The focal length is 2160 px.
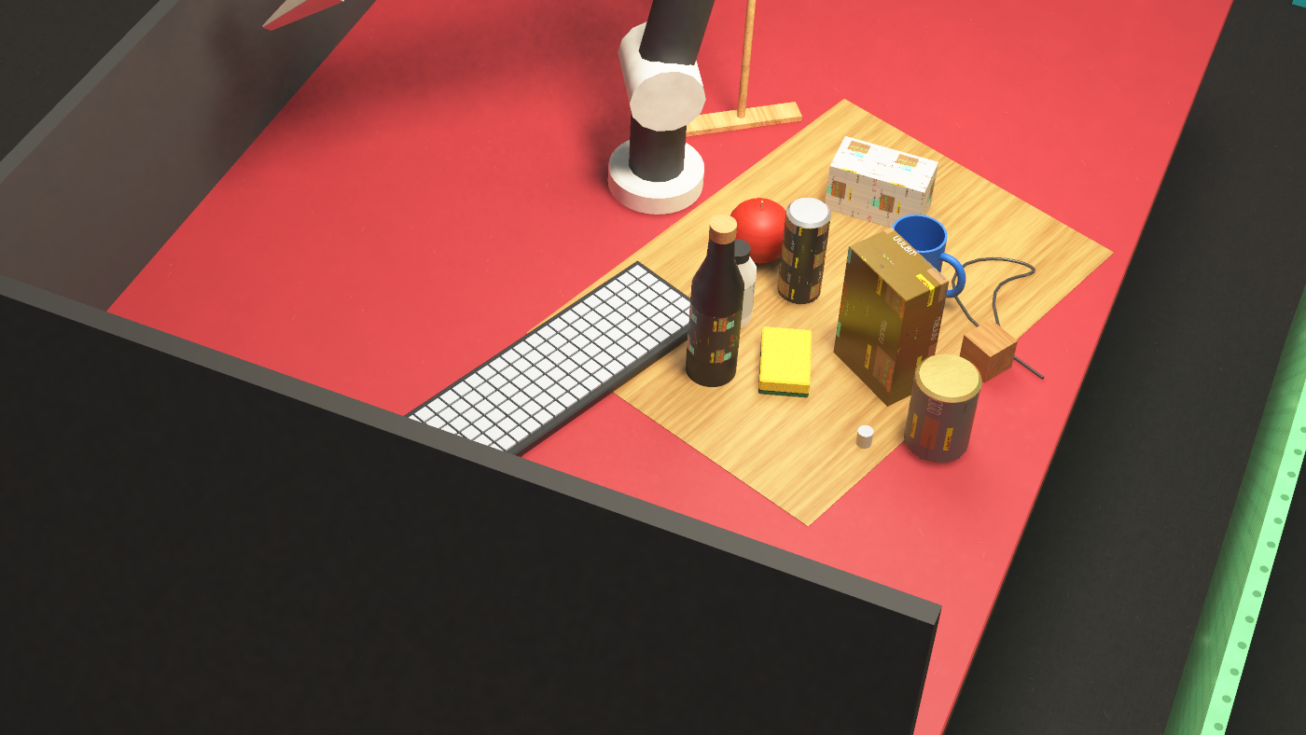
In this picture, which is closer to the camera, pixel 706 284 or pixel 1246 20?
pixel 706 284

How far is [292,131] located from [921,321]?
89.3 centimetres

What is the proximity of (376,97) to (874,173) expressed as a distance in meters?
0.68

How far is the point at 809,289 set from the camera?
2595 mm

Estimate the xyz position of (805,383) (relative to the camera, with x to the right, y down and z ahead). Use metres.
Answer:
(0.176, 0.019, 2.495)

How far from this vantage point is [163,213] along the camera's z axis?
2620 mm

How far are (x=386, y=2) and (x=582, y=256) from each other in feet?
1.89

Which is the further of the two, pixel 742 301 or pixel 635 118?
pixel 635 118

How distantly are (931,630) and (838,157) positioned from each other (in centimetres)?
118.8

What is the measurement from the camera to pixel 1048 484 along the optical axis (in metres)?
3.49

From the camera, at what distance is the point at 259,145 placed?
9.127 ft

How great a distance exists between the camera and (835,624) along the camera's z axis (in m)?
1.64

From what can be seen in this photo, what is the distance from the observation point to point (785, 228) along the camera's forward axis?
2.55 m

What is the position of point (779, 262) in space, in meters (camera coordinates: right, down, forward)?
(0.156, -0.130, 2.667)

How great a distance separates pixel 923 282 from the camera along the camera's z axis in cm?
240.3

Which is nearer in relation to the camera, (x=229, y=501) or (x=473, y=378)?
(x=229, y=501)

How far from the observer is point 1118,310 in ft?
12.40
